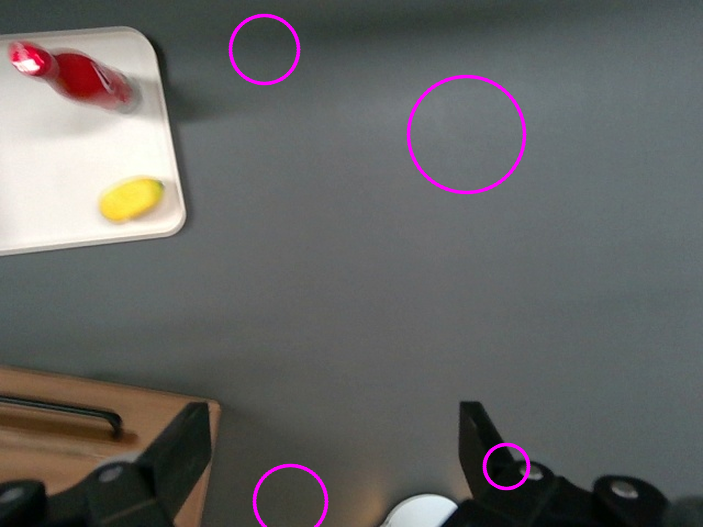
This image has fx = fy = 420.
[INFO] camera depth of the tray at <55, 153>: 22.1 inches
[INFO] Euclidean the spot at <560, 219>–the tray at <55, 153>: 28.8 inches
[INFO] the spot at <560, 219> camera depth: 25.8 inches
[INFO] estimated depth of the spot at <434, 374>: 27.1 inches
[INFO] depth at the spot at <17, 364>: 24.2 inches
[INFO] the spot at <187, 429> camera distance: 4.9 inches
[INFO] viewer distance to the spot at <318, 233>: 24.4 inches
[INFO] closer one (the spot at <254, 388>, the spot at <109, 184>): The spot at <109, 184>
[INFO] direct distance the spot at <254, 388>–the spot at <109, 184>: 14.4 inches
